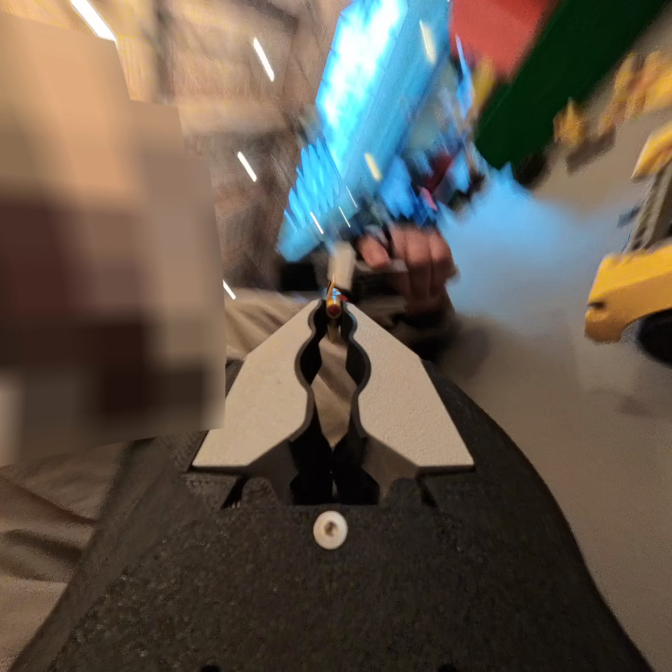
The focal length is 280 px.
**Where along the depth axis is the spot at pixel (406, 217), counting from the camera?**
423.8 cm

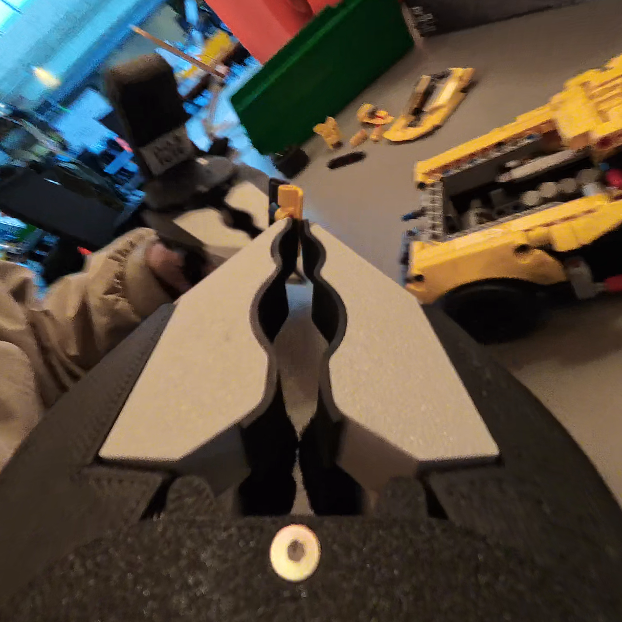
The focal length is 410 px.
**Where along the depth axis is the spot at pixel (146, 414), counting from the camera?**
7.3 cm

